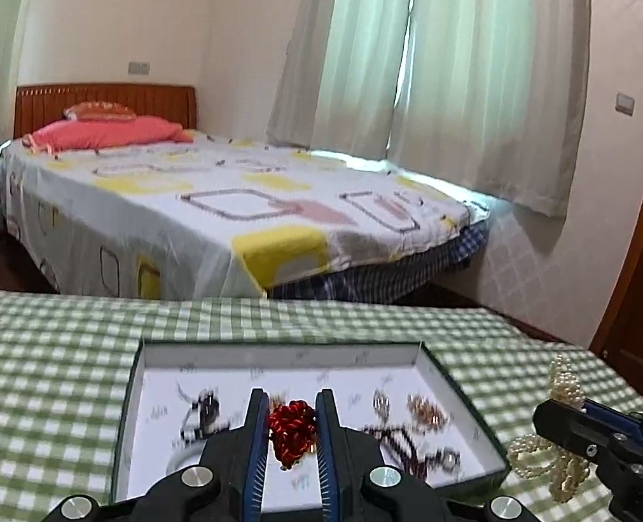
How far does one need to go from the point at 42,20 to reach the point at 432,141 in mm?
2383

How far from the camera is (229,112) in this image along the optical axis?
2598 millimetres

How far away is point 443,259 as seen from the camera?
4.685 ft

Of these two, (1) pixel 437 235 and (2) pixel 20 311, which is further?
(1) pixel 437 235

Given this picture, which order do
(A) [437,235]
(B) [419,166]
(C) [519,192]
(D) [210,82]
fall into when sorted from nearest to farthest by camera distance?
(A) [437,235] → (C) [519,192] → (B) [419,166] → (D) [210,82]

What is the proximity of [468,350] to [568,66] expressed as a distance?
59.02 inches

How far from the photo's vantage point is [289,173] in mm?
1405

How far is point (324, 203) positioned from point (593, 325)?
1421 millimetres

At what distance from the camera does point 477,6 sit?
1.443 meters

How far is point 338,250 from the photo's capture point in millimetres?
784

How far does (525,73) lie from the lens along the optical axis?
143.8 cm

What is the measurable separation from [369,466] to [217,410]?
0.302m

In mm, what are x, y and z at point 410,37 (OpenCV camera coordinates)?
(465, -1146, 1738)

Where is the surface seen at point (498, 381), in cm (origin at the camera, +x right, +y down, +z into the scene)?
(24.5, 15.6, 47.8)

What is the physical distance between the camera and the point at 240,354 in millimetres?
412

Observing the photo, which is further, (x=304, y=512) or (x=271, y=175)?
(x=271, y=175)

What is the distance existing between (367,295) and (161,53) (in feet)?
8.233

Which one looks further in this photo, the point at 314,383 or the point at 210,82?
the point at 210,82

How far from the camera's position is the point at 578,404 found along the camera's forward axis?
15.1 centimetres

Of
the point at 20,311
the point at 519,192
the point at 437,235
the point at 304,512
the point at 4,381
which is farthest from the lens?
the point at 519,192

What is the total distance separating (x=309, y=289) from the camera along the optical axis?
745 millimetres

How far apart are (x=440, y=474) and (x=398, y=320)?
0.344 meters

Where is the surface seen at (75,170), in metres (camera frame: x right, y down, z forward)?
(-0.826, -0.335, 1.125)
